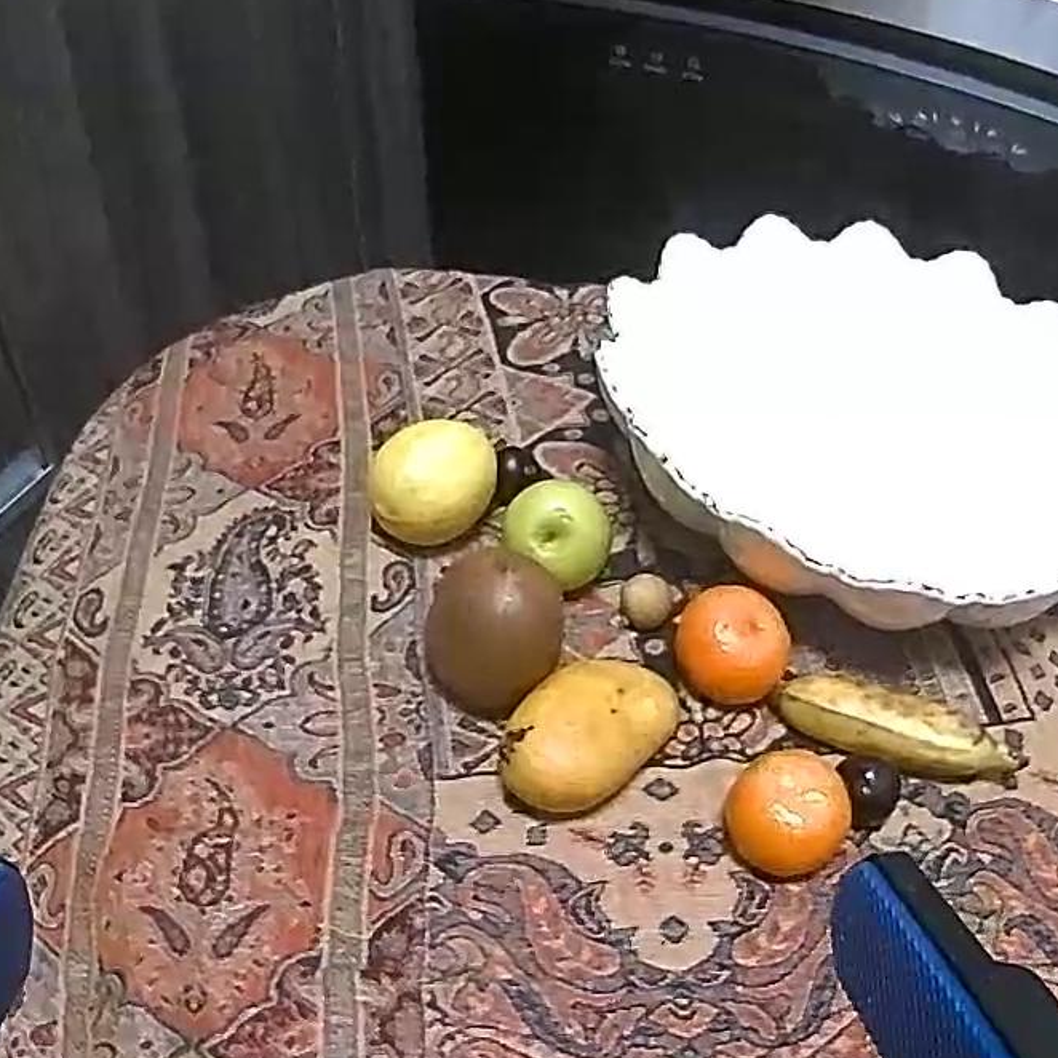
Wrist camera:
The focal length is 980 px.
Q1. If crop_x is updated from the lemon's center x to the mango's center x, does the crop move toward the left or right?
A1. Right.

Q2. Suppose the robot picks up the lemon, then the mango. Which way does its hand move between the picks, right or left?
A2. Right.

